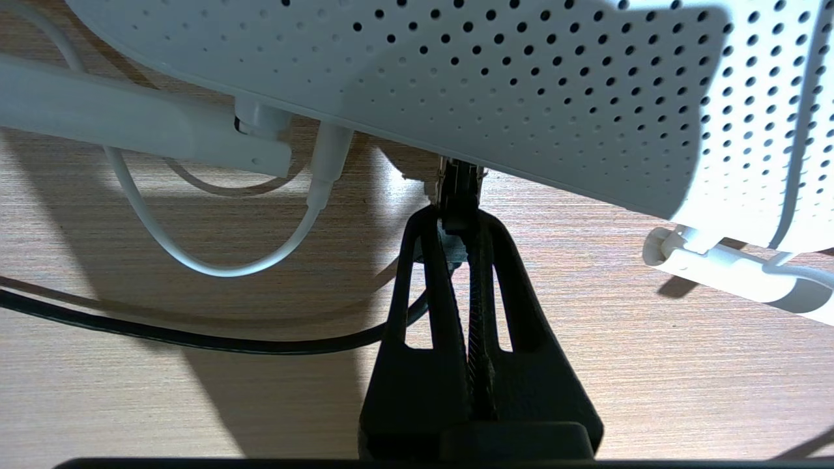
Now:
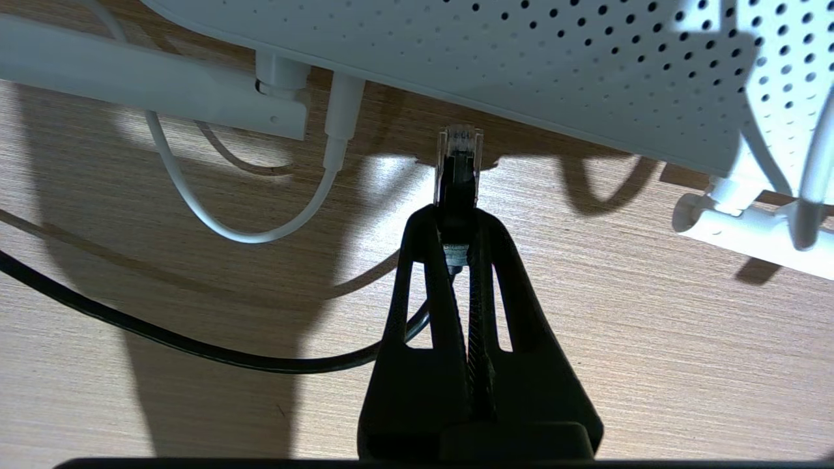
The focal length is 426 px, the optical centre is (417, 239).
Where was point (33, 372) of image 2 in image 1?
[150, 420]
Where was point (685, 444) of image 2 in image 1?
[777, 381]
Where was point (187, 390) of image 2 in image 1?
[294, 412]
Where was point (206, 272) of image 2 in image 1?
[305, 305]
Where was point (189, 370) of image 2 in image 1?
[295, 394]
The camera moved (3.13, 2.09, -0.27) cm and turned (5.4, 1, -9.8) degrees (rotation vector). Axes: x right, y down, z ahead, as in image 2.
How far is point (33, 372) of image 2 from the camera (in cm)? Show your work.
Same point in image 1: (150, 420)
Lens distortion: small
Corrected for the turn = (150, 420) rotated by (-5.4, -1, 9.8) degrees = (96, 419)
Parallax in x = 96 − 33 = 63 px
Pixels from centre = 96 − 417 = -321 px
Depth = (focal length × move right − pixels from centre × move ahead) ÷ parallax = (426 × 3.13 − (-321) × (-0.27)) ÷ 63 = (1333.38 − 86.67) ÷ 63 = 1246.71 ÷ 63 = 19.8 cm
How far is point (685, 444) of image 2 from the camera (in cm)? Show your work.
Same point in image 1: (777, 381)
Lens distortion: small
Corrected for the turn = (777, 381) rotated by (-5.4, -1, 9.8) degrees = (746, 486)
Parallax in x = 746 − 685 = 61 px
Pixels from centre = 746 − 417 = 329 px
Depth = (focal length × move right − pixels from centre × move ahead) ÷ parallax = (426 × 3.13 − 329 × (-0.27)) ÷ 61 = (1333.38 − (-88.83)) ÷ 61 = 1422.21 ÷ 61 = 23.3 cm
